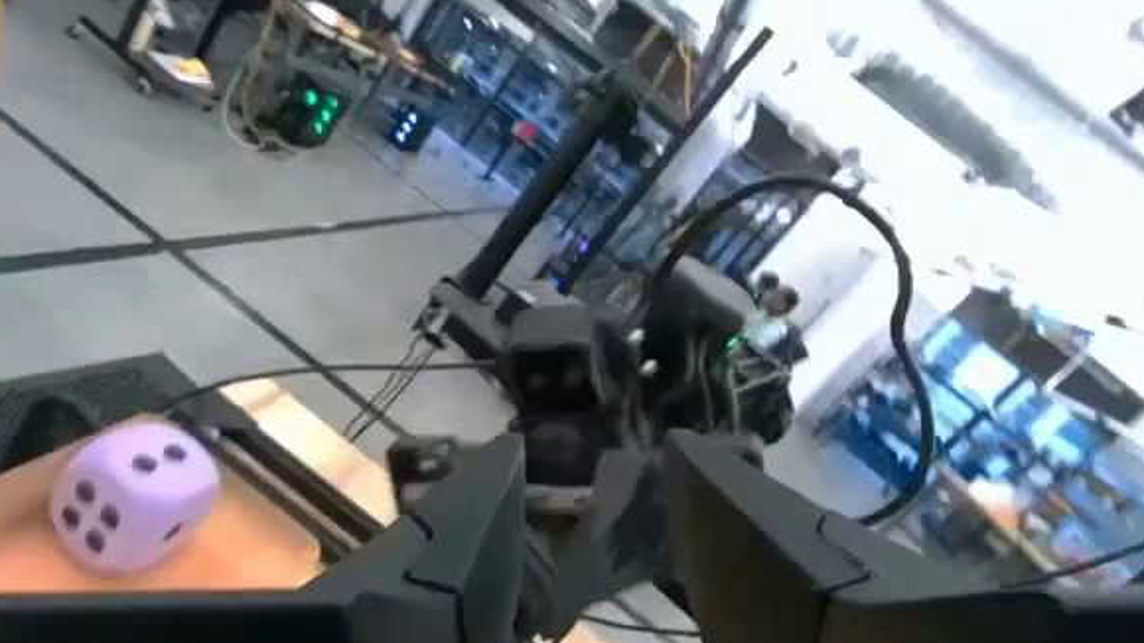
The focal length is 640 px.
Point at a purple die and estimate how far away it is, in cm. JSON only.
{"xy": [135, 490], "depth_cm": 43.7}
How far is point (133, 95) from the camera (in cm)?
339.4
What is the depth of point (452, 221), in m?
5.11
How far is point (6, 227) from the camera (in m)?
1.99
